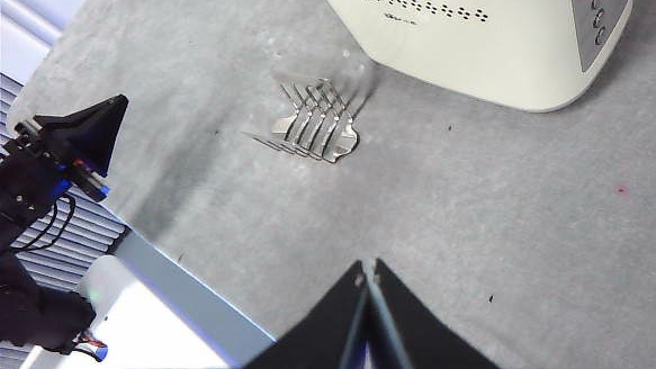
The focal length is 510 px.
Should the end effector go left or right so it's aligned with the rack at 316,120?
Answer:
Left.
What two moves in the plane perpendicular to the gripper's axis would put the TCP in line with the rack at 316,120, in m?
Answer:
0.057 m to the left, then 0.072 m down.
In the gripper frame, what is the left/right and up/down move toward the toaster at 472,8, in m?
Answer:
0.067 m to the right, then 0.053 m up.
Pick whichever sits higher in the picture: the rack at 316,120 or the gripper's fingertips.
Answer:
The rack at 316,120.
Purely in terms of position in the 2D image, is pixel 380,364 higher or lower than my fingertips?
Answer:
Lower.
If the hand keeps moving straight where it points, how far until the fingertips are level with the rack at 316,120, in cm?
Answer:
42.9 cm.
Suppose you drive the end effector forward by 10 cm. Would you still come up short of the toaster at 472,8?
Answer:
Yes.
